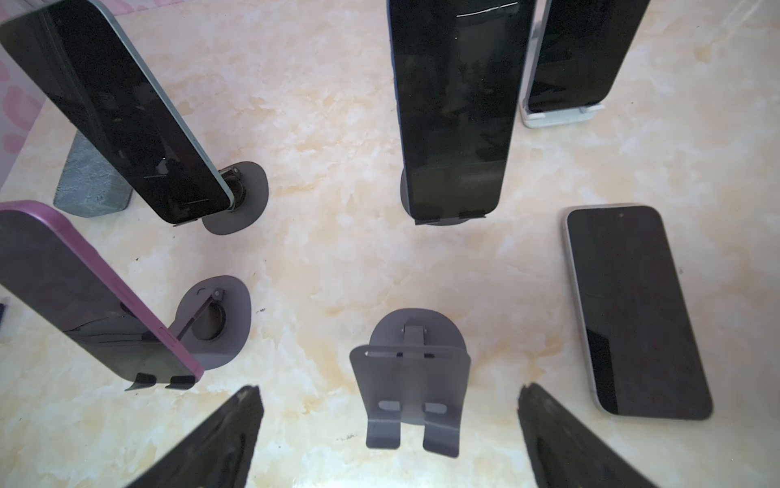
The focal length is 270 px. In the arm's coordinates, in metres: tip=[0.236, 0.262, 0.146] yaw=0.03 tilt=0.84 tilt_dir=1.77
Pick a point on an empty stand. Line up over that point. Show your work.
Empty stand: at (411, 381)
Where the gripper would land: (407, 386)
Gap right in the image ≈ 0.002 m
Gap up in the image ≈ 0.002 m
Image right, in the arm's axes = (cos(yaw), sin(yaw)) = (cos(0.03), sin(0.03)) = (1.000, 0.030)
Image up, in the arm's axes = (-sin(yaw), cos(yaw)) = (-0.030, 1.000)
Move = gap right × image right + gap up × image up = 0.002 × (1.000, 0.030) + 0.002 × (-0.030, 1.000) = (0.002, 0.002) m
Target = tip + move = (0.236, 0.262) + (0.002, 0.002) = (0.238, 0.264) m
Distance to move = √(0.002² + 0.002²) = 0.003 m
Already lined up (within 0.02 m)? 0.003 < 0.02, so yes
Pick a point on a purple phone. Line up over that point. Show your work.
Purple phone: at (92, 295)
Where the gripper would land: (407, 386)
Gap right in the image ≈ -0.175 m
Gap up in the image ≈ 0.041 m
Image right, in the arm's axes = (cos(yaw), sin(yaw)) = (cos(0.03), sin(0.03)) = (1.000, 0.030)
Image up, in the arm's axes = (-sin(yaw), cos(yaw)) = (-0.030, 1.000)
Move = gap right × image right + gap up × image up = -0.175 × (1.000, 0.030) + 0.041 × (-0.030, 1.000) = (-0.176, 0.036) m
Target = tip + move = (0.236, 0.262) + (-0.176, 0.036) = (0.060, 0.298) m
Distance to move = √((-0.176)² + 0.036²) = 0.180 m
Already lined up (within 0.02 m)? 0.180 ≥ 0.02, so no
